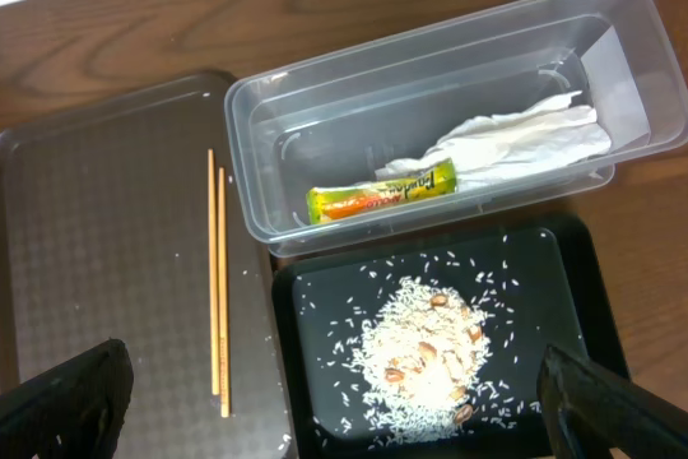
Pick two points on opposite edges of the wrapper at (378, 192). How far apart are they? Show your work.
True span ≈ 13.2 cm
Endpoints: (308, 208), (455, 176)
Span in the image = √((455 − 308)² + (208 − 176)²) = 150 px
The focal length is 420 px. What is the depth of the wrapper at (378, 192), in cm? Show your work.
Depth = focal length × true span / span in the image = 420 × 13.2 / 150 = 37.0 cm
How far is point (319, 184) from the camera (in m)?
0.405
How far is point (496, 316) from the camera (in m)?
0.366
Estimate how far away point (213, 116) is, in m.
0.430
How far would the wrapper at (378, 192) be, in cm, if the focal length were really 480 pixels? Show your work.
Depth = focal length × true span / span in the image = 480 × 13.2 / 150 = 42.2 cm
